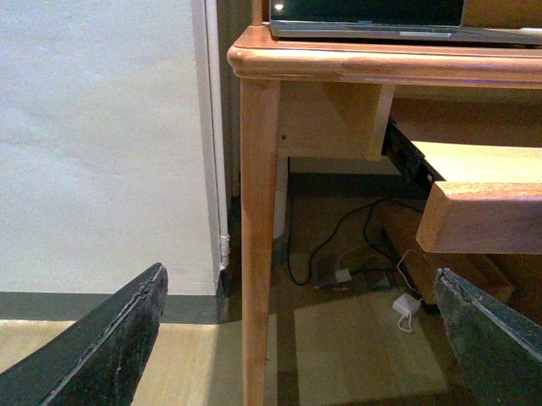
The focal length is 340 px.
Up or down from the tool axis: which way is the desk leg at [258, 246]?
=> down
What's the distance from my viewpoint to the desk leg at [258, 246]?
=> 43.1 centimetres
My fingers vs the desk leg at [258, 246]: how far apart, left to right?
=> 2.4 centimetres to the left
